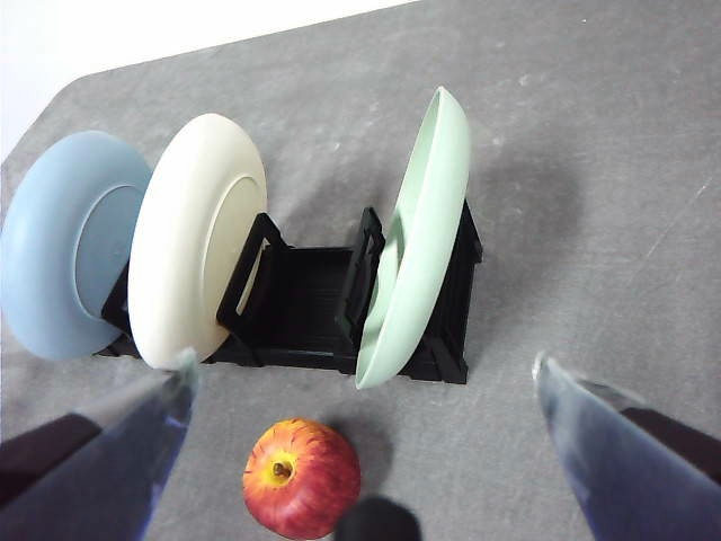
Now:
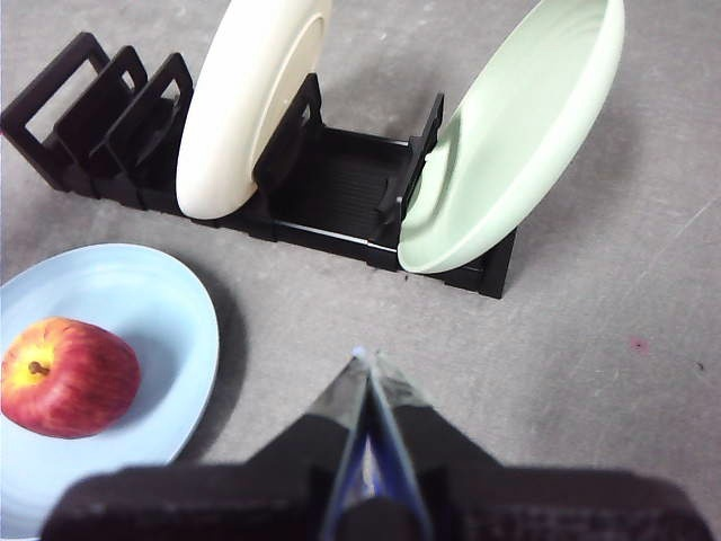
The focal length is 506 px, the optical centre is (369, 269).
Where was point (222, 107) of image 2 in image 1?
[151, 292]
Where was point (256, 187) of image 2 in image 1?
[224, 328]
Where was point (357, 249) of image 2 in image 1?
[327, 361]
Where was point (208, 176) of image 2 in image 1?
[162, 344]
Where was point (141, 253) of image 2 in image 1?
hidden
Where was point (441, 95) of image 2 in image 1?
[369, 206]
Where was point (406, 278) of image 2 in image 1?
hidden
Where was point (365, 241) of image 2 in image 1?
[331, 354]
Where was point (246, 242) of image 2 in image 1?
[236, 372]
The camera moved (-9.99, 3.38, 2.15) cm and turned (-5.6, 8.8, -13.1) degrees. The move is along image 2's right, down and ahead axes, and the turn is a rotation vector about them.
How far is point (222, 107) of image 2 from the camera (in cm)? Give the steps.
Match in image 1: (151, 292)
Lens distortion: small
With the camera's turn undone = (151, 292) rotated by (5.6, -8.8, 13.1) degrees = (57, 179)
Disparity in x = 57 - 222 = -165 px
Pixels from centre = 57 - 369 = -312 px
Depth = (focal length · move right - pixels from centre · move ahead) / disparity = (506 · (-9.99) - (-312) · 2.15) / (-165) = (-5054.94 - (-670.8)) / (-165) = -4384.14 / (-165) = 26.6 cm
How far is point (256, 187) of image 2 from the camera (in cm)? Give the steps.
Match in image 1: (224, 328)
Lens distortion: small
With the camera's turn undone = (224, 328) rotated by (5.6, -8.8, 13.1) degrees = (132, 235)
Disparity in x = 132 - 256 = -124 px
Pixels from centre = 132 - 369 = -237 px
Depth = (focal length · move right - pixels from centre · move ahead) / disparity = (506 · (-9.99) - (-237) · 2.15) / (-124) = (-5054.94 - (-509.55)) / (-124) = -4545.39 / (-124) = 36.7 cm
